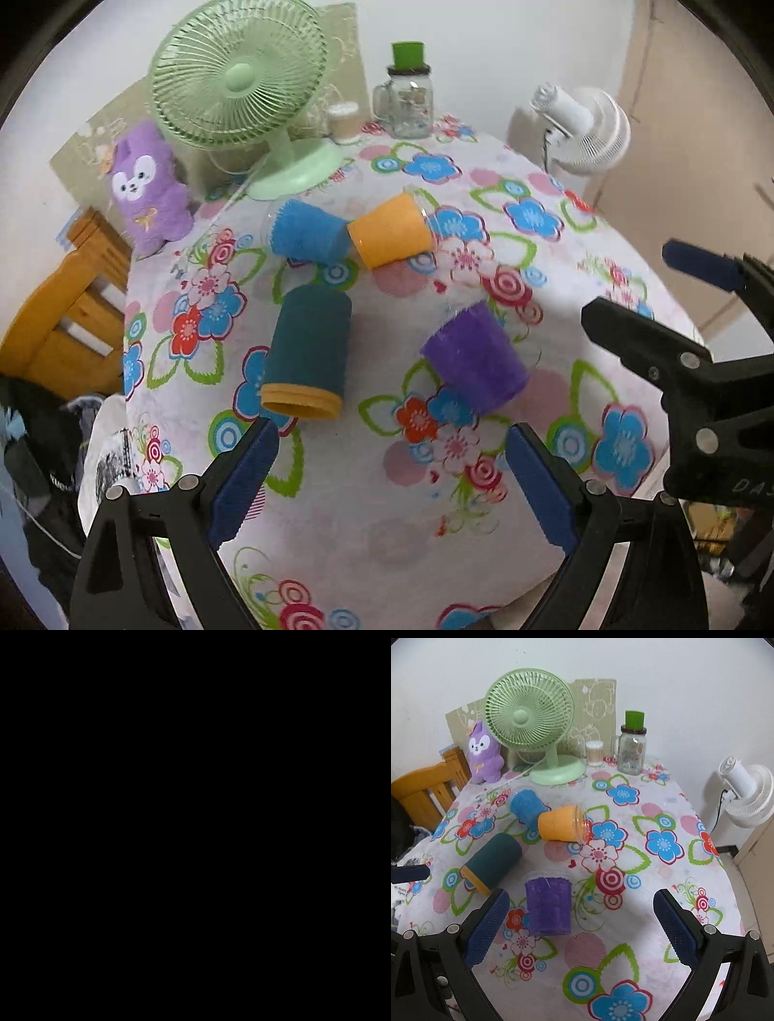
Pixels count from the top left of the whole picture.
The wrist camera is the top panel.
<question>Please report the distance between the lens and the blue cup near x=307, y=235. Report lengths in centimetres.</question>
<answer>It's about 28.7 centimetres away.</answer>
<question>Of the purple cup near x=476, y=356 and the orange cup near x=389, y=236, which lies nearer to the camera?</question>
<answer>The purple cup is nearer the lens.</answer>
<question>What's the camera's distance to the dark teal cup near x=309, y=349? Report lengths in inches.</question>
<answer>Maybe 8.9 inches.</answer>
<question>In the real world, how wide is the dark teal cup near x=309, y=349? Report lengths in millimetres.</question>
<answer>Somewhere near 65 millimetres.</answer>
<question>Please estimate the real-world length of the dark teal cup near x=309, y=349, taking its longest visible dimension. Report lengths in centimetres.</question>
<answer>About 11.9 centimetres, I think.</answer>
